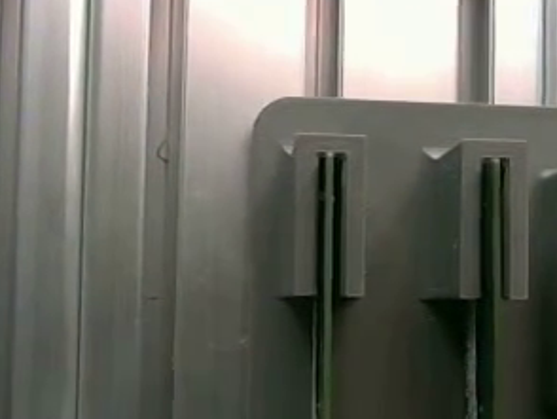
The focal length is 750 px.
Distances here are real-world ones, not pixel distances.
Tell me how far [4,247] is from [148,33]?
65mm

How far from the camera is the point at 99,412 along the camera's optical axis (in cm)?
18.2

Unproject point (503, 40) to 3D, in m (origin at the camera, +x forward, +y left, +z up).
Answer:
(0.201, -0.059, 0.044)

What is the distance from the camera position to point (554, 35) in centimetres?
20.3

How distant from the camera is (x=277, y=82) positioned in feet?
0.637

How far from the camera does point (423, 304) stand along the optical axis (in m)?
0.183

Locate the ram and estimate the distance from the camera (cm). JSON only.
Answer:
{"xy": [328, 372], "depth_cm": 15.8}

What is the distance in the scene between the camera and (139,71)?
0.194 meters

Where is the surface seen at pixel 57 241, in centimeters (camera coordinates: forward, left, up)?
(18.7, 5.5, -0.8)

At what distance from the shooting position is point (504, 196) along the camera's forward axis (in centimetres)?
16.4

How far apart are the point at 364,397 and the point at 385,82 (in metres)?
0.080

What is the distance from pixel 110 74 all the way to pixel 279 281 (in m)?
0.068

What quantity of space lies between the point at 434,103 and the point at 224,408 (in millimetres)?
93

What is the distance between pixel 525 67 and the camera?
20.0 cm

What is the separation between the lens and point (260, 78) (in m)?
0.194
